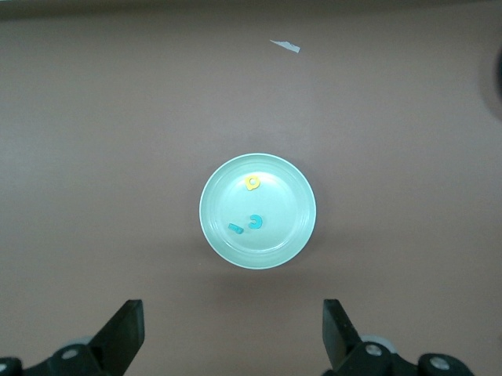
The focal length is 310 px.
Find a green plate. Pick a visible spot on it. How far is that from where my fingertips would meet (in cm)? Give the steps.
Where the fingertips would meet: pixel (234, 306), depth ≈ 16.4 cm
Green plate: pixel (256, 209), depth ≈ 53.5 cm
Forward = object depth − fingertip depth = 53.5 − 16.4 = 37.1 cm
Right of the fingertips ≈ 1.6 cm
Down from the fingertips ≈ -3.0 cm
Straight-line distance = √(forward² + right² + down²) = √(37.1² + 1.6² + (-3.0)²) = 37.3 cm
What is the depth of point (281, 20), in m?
0.527
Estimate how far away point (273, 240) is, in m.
0.534
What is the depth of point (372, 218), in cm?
53.2
